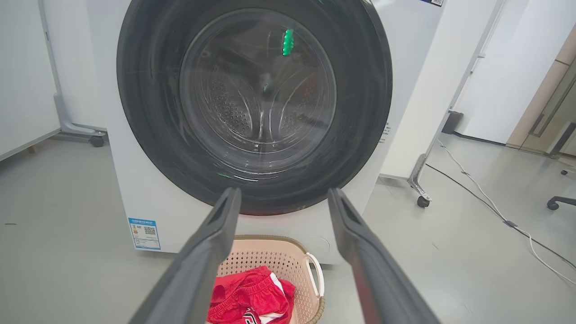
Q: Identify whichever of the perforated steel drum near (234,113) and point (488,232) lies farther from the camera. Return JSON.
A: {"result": "point (488,232)"}
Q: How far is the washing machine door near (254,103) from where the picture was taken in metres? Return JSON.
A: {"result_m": 0.448}
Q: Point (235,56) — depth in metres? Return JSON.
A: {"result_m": 0.399}
